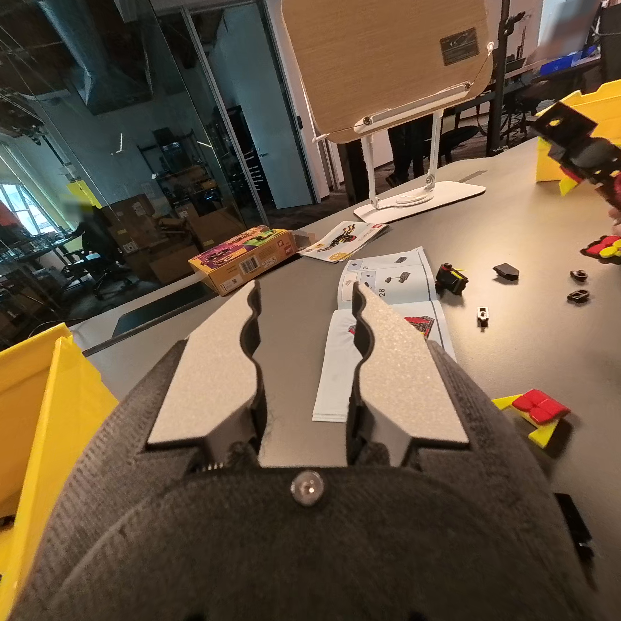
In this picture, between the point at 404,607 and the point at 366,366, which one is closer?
the point at 404,607

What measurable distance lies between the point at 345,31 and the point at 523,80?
277.4cm

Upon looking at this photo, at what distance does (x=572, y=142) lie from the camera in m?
0.14

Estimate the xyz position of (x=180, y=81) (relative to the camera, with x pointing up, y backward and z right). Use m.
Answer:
(3.050, -3.467, -1.733)

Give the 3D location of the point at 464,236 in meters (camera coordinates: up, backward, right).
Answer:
(0.103, -0.361, 0.214)

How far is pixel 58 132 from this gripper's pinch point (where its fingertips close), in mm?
6220

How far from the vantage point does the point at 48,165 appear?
4.18m

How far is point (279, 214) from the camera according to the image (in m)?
4.37

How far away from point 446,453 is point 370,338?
4.4 centimetres

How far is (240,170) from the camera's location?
401.2cm

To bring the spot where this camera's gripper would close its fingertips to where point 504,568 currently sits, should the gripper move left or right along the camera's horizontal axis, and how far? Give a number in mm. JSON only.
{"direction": "right", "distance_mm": 30}

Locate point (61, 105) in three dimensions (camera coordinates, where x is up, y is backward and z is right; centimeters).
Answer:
(316.9, -402.9, -385.4)

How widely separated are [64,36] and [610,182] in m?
5.50

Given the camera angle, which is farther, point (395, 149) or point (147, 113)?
point (147, 113)

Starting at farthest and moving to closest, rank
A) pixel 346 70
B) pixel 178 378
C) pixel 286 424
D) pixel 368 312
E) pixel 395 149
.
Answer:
1. pixel 395 149
2. pixel 346 70
3. pixel 286 424
4. pixel 368 312
5. pixel 178 378

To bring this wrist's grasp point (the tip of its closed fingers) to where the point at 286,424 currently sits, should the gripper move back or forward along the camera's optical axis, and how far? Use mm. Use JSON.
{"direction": "forward", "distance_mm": 43}

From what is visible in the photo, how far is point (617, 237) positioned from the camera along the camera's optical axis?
0.17 metres

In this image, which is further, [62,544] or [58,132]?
[58,132]

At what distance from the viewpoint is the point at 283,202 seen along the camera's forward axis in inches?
183.98

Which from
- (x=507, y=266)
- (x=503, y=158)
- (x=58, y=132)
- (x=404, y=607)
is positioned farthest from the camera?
(x=58, y=132)

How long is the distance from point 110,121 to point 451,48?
5.79 metres

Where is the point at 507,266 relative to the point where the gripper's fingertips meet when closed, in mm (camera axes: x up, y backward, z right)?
(29, -112, 200)

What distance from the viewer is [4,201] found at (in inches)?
150.85

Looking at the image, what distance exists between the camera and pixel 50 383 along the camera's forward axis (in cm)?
13.8

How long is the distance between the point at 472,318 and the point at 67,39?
556.4 cm

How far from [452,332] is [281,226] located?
3.65 meters

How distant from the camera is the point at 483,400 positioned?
7.2 centimetres
